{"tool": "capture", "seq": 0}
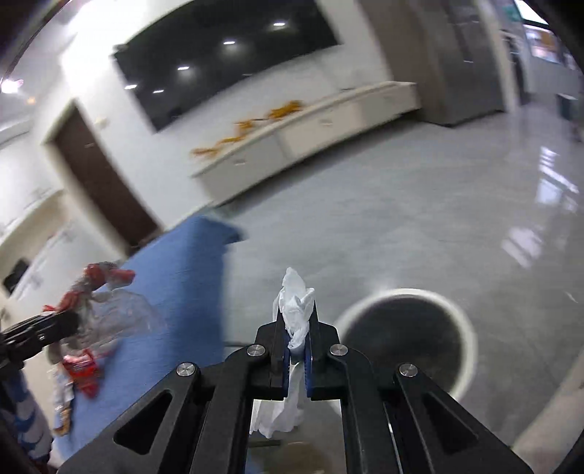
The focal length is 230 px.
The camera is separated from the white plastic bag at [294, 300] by 4.1in.
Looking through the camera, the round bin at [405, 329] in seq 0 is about 15.8in away.
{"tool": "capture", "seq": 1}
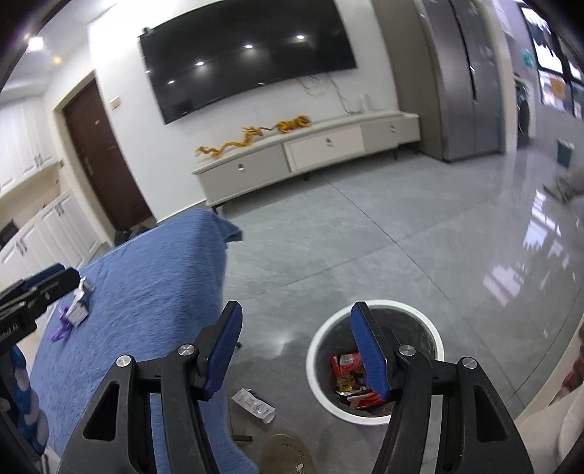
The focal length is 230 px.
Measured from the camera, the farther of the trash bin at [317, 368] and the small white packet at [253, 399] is the small white packet.
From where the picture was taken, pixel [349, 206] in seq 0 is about 41.1in away.
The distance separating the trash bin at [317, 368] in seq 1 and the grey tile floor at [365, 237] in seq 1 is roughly 29.0in.
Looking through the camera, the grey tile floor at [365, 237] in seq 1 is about 39.1in away.
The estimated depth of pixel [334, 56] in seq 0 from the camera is 49.6in.
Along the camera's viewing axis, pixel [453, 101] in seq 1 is 42.9in out.
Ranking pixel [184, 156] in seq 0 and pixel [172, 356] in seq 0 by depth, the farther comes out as pixel [184, 156] in seq 0.
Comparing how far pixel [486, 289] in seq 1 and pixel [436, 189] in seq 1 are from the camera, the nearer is pixel [486, 289] in seq 1.
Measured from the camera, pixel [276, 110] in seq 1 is 58.3in away.
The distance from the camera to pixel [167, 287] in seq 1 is 11.8in.
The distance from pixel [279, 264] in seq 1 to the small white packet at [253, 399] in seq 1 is 23.9in.
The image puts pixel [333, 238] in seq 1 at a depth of 41.4in.
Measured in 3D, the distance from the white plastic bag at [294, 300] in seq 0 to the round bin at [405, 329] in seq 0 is 15.7in.
